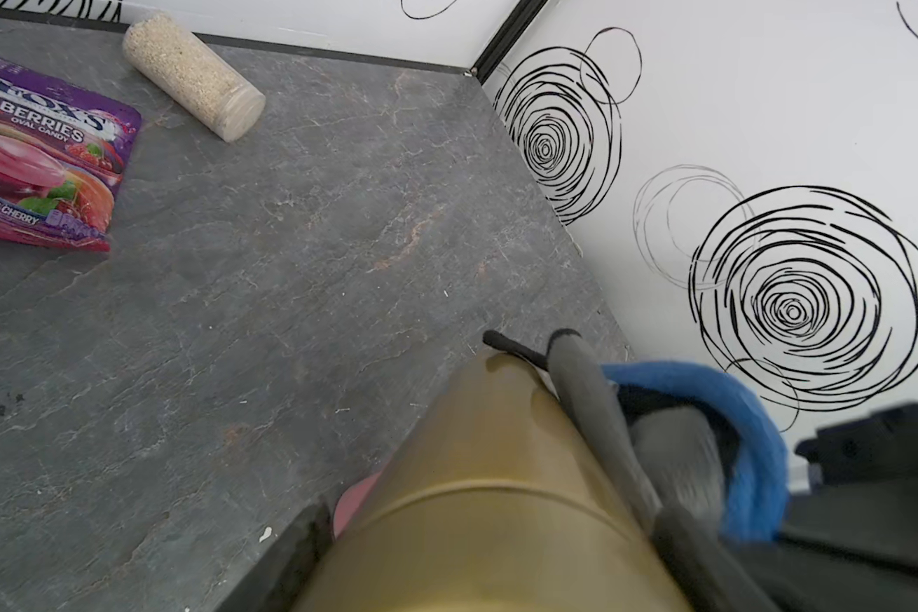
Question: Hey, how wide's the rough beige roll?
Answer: approx. 6.2 cm

